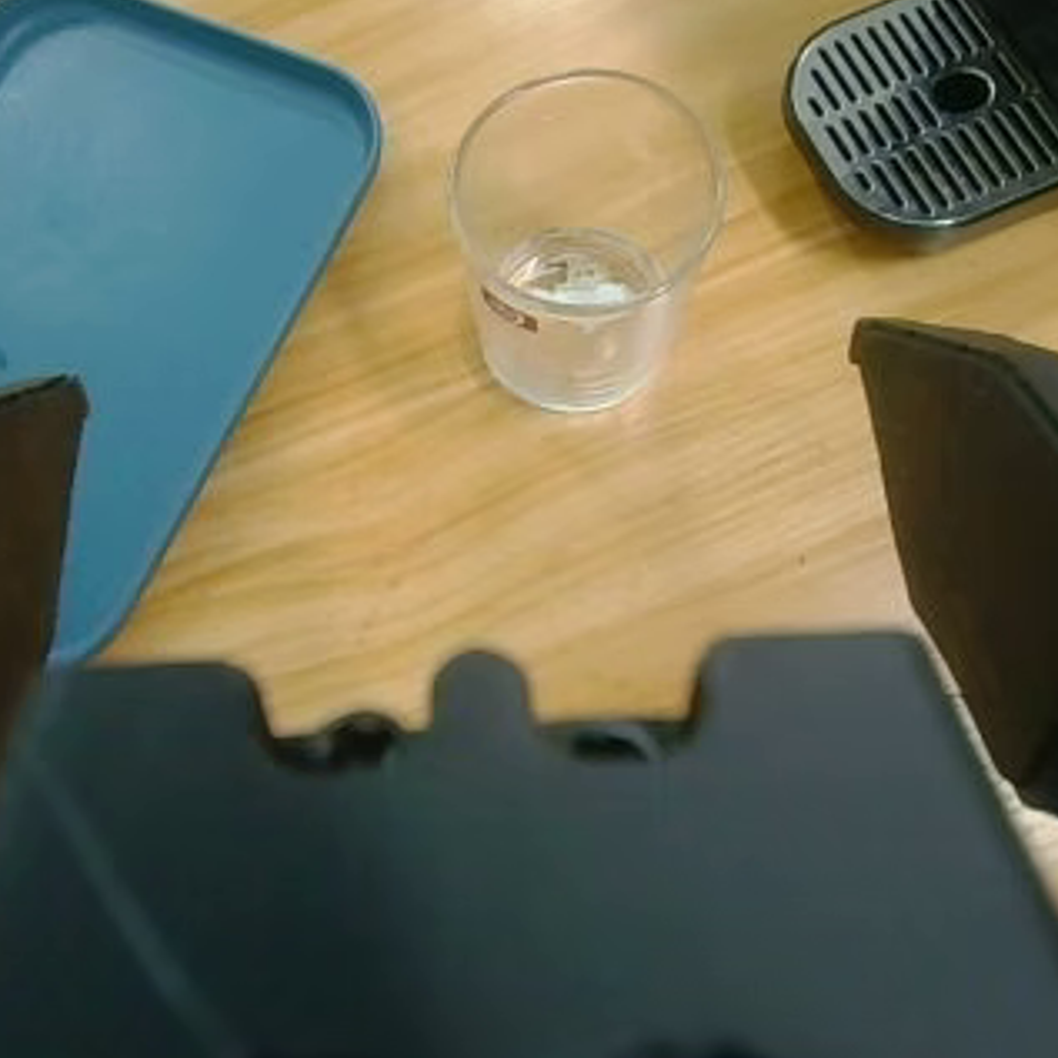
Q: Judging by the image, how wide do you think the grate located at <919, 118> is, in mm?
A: roughly 73 millimetres
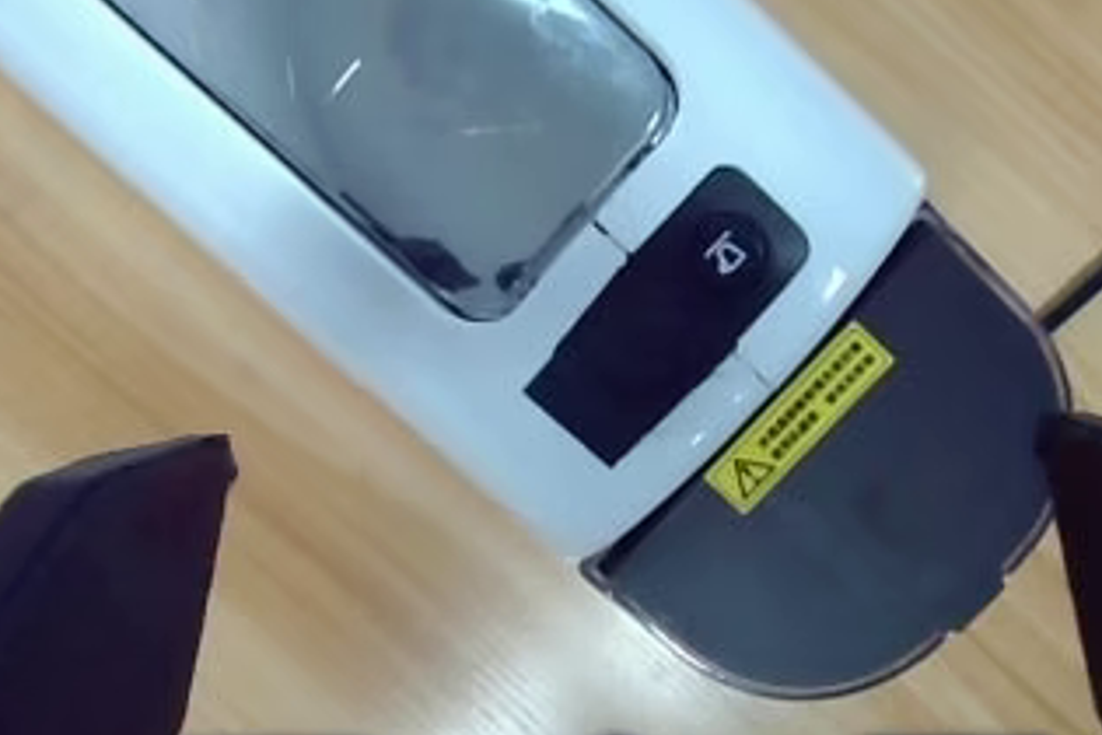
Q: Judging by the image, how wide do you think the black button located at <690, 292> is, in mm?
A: roughly 21 millimetres
